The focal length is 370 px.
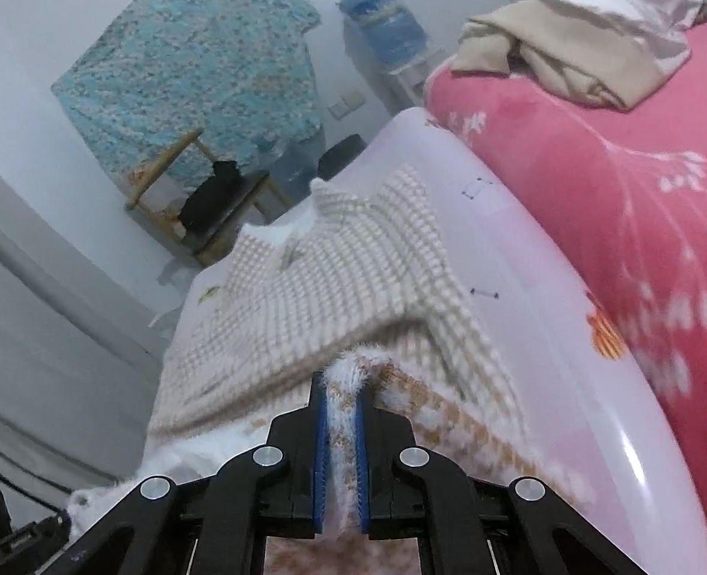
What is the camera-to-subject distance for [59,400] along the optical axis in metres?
1.043

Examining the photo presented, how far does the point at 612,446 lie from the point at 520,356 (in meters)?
0.095

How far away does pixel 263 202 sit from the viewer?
63.66 inches

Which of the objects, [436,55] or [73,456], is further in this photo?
[436,55]

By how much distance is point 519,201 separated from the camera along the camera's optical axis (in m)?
0.327

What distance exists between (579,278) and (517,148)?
170mm

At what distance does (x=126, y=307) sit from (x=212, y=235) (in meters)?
0.717

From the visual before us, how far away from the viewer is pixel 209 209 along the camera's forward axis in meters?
1.267

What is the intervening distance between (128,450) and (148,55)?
5.879 ft

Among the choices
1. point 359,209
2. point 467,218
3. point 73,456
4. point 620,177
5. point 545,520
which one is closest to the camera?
point 545,520

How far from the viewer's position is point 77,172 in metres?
1.449

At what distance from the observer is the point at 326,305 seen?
376 millimetres

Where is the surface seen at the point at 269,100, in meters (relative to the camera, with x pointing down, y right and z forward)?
(-0.897, -0.395, 1.579)

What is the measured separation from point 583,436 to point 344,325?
8.83 inches

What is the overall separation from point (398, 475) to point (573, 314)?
21.9cm

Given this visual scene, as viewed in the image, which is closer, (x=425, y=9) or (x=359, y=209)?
(x=359, y=209)

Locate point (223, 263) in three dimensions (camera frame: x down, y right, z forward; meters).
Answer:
(-0.051, -0.266, 0.724)

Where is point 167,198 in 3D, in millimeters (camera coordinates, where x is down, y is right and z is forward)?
(-429, -882, 1569)

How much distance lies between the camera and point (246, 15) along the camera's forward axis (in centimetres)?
130.4

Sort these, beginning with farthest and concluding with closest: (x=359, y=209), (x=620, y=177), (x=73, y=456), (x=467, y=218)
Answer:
(x=73, y=456), (x=359, y=209), (x=467, y=218), (x=620, y=177)

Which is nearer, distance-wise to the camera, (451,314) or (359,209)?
(451,314)

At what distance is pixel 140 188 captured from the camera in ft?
4.132

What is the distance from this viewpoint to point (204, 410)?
1.284 feet
